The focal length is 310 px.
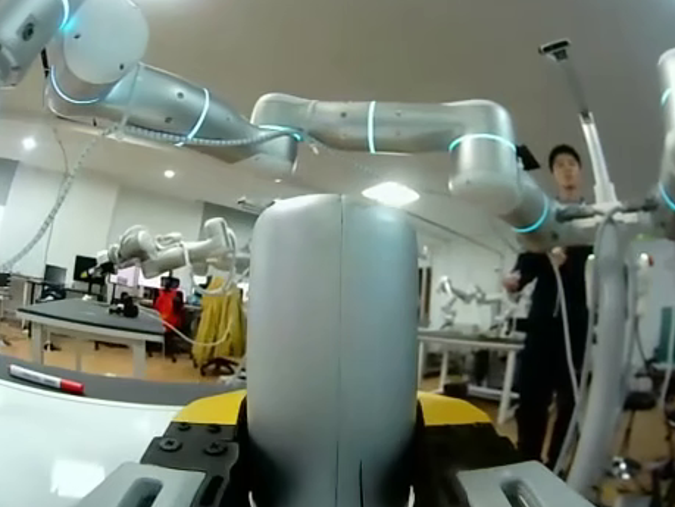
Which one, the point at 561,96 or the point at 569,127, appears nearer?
the point at 561,96

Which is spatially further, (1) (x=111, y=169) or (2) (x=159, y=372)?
(1) (x=111, y=169)

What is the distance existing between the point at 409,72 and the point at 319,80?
706 millimetres

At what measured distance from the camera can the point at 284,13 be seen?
1.545 m

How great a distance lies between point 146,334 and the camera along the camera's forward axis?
1.077 meters

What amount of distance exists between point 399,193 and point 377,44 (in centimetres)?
244.8

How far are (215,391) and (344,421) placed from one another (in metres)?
0.500

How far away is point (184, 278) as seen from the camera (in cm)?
397.9

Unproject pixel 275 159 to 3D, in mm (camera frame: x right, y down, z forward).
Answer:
(-112, -171, 540)

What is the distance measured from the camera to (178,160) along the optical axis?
11.404 ft

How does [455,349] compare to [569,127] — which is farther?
[455,349]

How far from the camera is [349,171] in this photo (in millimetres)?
3694

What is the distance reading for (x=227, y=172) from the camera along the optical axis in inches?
148.76

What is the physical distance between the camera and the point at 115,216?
3718 mm

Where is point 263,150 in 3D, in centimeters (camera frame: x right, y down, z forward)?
(-12.8, -18.1, 51.5)

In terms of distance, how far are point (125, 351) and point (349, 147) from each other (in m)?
3.846

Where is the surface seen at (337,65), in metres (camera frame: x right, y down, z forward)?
(0.000, -1.416, 2.035)

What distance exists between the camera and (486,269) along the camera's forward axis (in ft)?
14.653

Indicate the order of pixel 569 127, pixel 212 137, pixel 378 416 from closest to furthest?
pixel 378 416, pixel 212 137, pixel 569 127

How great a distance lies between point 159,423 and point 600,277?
100.0 cm

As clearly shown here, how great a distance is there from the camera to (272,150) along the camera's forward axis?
1.728 ft

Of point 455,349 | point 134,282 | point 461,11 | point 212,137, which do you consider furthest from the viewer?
point 134,282
